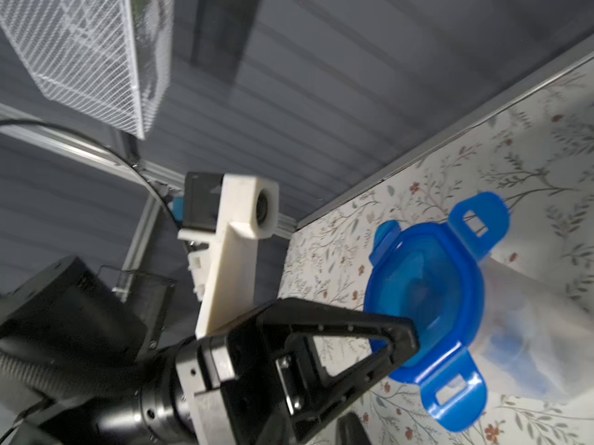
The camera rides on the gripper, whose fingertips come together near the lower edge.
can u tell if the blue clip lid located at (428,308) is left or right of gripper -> Right, I think.
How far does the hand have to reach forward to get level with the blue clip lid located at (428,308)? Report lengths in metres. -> About 0.071 metres.
